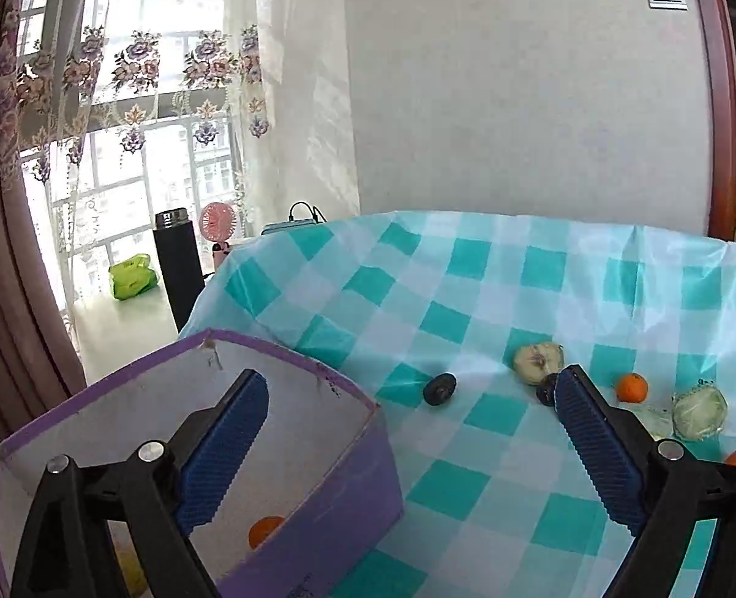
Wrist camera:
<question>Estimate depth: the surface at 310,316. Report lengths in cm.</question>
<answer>45.3</answer>
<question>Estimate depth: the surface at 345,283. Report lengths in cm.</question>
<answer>50.4</answer>
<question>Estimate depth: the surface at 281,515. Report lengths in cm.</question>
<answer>29.7</answer>
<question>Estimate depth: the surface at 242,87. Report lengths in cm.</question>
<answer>97.4</answer>
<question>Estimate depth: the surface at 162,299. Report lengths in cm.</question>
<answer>80.0</answer>
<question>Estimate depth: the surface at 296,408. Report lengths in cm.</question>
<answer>35.6</answer>
